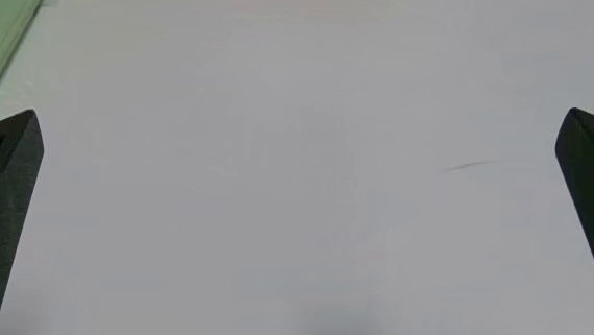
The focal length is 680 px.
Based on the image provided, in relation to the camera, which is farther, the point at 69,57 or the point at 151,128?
the point at 69,57

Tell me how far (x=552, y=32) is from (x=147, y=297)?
26.1 cm

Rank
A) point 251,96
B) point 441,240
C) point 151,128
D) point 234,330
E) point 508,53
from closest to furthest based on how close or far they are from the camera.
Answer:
1. point 234,330
2. point 441,240
3. point 151,128
4. point 251,96
5. point 508,53

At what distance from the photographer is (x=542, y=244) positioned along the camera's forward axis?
24.9 centimetres

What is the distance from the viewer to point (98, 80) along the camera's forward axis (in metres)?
0.284

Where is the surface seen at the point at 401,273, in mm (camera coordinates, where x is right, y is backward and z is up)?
(34, -230, -35)

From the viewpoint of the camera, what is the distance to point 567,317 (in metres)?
0.226

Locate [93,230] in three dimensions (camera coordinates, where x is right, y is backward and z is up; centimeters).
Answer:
(-7.0, -22.6, -2.1)

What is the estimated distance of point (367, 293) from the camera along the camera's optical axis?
8.76 inches

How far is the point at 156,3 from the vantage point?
0.336 metres

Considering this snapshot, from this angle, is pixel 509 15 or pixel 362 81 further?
pixel 509 15

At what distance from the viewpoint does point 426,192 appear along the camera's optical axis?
260 millimetres

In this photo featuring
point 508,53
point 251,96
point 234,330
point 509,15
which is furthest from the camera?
point 509,15

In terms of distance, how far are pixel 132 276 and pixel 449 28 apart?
8.54 inches

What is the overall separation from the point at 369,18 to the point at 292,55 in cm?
5.6

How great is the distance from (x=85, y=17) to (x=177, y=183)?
0.122 metres

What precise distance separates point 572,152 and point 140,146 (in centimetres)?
17.7

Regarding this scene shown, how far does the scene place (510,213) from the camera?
259 mm

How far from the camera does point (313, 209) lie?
0.810 ft

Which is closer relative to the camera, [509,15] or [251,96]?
[251,96]

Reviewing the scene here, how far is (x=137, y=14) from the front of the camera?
0.327 meters

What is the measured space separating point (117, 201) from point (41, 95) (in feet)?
0.228

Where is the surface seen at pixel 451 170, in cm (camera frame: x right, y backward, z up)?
(6.0, -27.1, -0.1)
